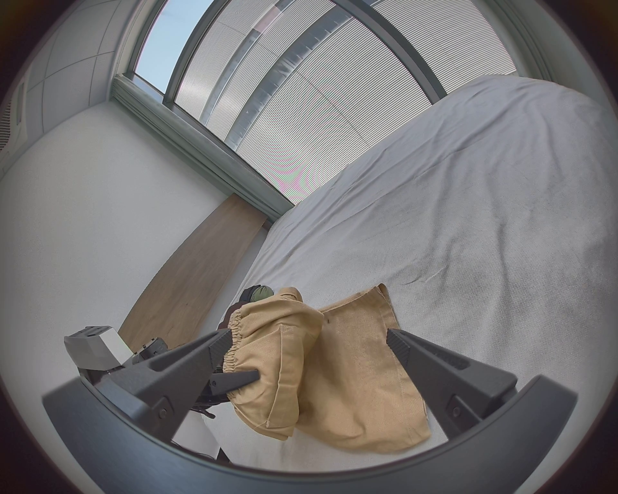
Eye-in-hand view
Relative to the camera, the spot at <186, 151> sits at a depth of 112 cm.
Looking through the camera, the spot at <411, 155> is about 49 cm away.
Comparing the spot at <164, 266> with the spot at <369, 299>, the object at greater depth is the spot at <164, 266>.
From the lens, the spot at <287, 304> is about 20 cm away.
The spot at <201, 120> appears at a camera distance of 109 cm.
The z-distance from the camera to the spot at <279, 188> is 141 cm.
